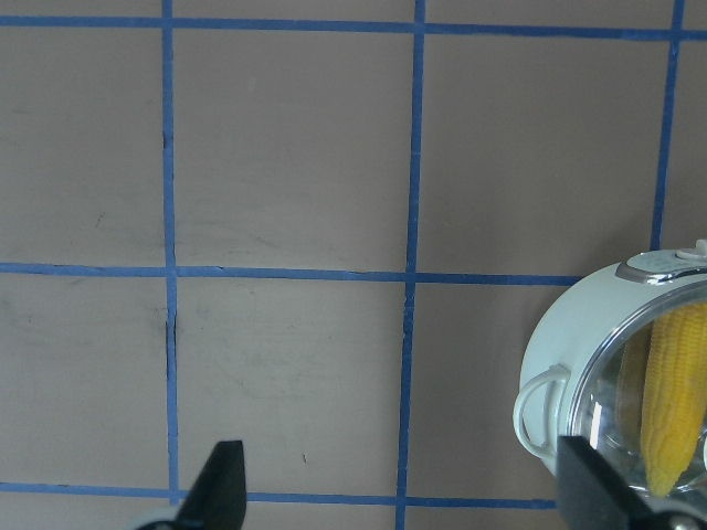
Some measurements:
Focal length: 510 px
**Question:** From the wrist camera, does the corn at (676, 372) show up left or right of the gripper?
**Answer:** Right, that's it.

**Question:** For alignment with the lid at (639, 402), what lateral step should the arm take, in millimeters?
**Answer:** From here, 247mm right.

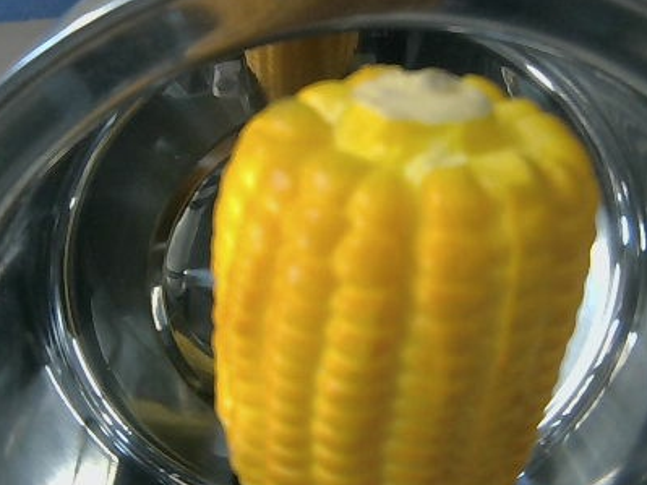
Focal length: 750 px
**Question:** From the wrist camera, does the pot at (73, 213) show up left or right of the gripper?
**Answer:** Left, that's it.

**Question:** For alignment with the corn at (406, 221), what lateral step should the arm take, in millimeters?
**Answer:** From here, 2mm right.

